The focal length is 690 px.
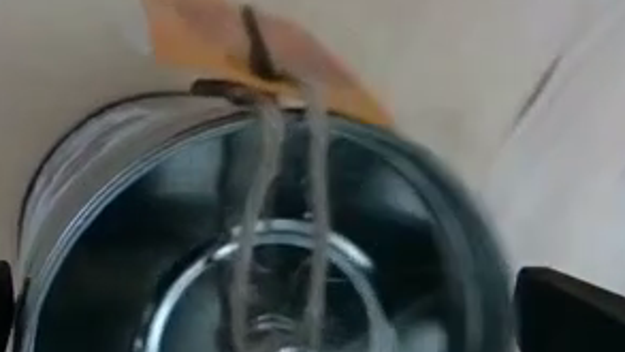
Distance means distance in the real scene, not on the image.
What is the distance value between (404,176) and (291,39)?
83mm

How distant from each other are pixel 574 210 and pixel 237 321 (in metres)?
0.163

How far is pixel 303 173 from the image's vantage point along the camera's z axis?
0.110 metres

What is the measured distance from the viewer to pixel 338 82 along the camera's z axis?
7.41 inches

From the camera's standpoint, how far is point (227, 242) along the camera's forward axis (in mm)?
106

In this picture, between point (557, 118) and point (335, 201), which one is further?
point (557, 118)

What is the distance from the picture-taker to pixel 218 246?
10.5 centimetres

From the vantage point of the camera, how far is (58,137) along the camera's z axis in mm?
167

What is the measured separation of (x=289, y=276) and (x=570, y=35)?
0.154 m

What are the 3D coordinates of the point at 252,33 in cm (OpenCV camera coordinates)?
(-1.6, -3.8, 18.3)

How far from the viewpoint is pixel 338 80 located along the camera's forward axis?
0.621ft

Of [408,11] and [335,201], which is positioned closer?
[335,201]

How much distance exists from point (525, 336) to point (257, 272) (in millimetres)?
41

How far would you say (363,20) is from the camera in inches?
7.76

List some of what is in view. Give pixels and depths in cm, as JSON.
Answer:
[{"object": "silver tin", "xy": [252, 340], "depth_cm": 10.6}]

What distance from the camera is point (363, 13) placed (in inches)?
7.75

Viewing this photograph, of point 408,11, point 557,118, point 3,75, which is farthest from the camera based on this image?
point 557,118

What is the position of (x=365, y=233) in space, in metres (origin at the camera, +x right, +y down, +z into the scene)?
(0.008, 0.009, 0.115)
